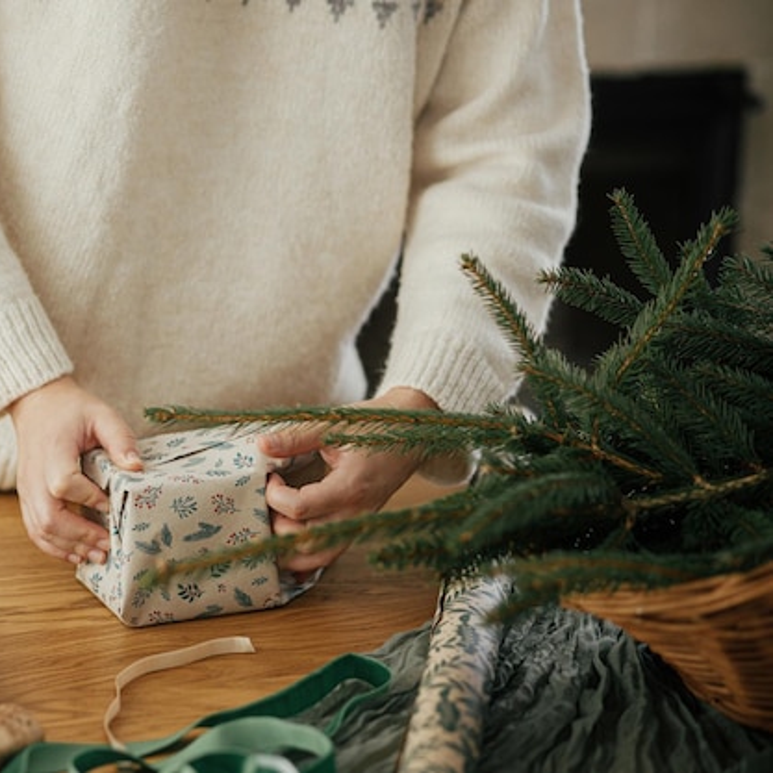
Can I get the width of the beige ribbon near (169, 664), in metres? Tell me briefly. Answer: The real width of the beige ribbon near (169, 664) is roughly 0.012 metres.
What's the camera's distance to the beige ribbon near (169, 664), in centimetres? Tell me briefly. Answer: The distance between the lens and the beige ribbon near (169, 664) is 140.4 centimetres.
